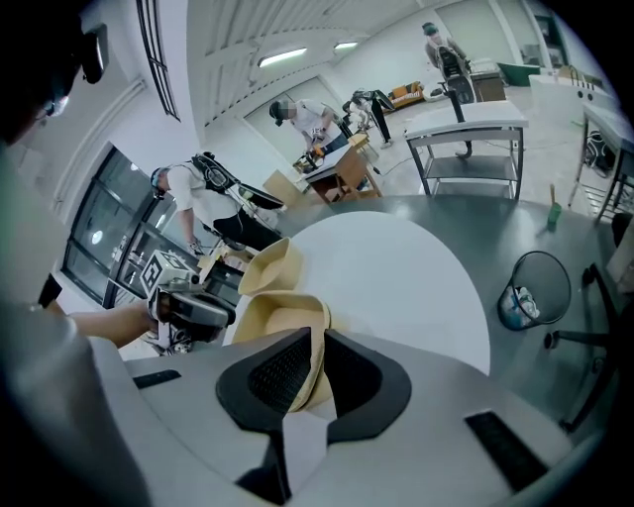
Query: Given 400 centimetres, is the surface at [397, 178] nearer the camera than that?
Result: Yes.
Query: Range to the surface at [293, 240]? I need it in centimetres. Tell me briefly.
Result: It's 38.1 centimetres away.
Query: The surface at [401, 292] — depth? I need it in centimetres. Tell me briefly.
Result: It's roughly 14.5 centimetres from the lens.
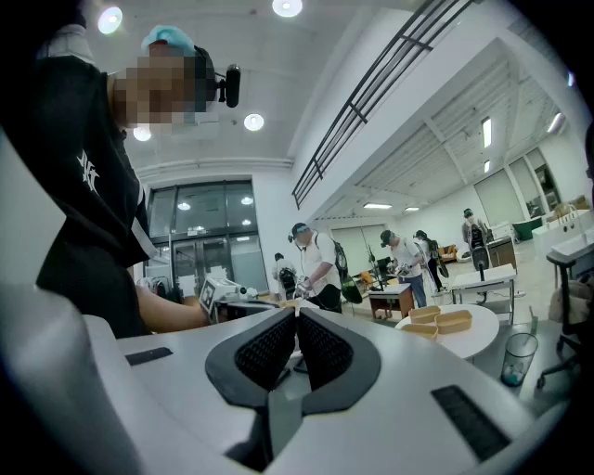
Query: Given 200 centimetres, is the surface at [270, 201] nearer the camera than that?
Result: No.
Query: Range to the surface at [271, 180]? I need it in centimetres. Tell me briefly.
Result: It's 446.4 centimetres away.
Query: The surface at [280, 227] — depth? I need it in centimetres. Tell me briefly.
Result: It's roughly 415.6 centimetres from the lens.
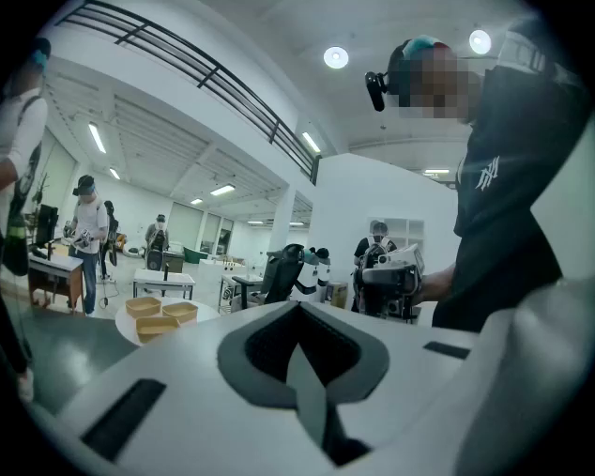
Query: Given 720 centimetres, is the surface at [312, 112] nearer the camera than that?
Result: Yes.
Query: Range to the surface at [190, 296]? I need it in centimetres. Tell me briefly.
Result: It's 139.4 centimetres away.
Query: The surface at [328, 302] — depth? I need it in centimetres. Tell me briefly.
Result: It's roughly 203.3 centimetres from the lens.
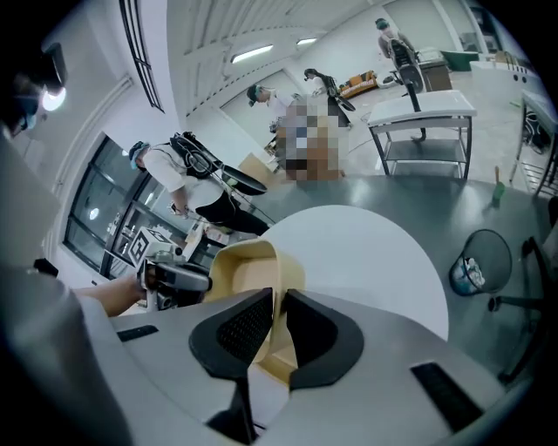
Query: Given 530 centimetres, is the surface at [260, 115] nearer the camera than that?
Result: Yes.
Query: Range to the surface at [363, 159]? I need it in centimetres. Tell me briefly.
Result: It's 157.8 centimetres away.
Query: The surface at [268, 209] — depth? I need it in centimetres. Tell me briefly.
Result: It's roughly 216.4 centimetres from the lens.
